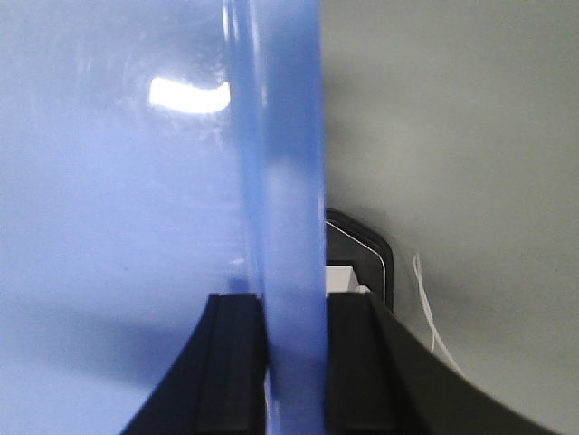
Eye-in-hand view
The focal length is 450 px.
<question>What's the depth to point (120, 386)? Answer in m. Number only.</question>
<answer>0.16</answer>
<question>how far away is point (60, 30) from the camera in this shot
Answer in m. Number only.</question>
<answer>0.13</answer>
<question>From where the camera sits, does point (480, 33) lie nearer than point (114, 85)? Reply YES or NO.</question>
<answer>NO</answer>
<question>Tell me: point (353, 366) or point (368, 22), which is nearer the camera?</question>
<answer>point (353, 366)</answer>
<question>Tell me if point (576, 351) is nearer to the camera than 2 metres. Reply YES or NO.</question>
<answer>YES</answer>
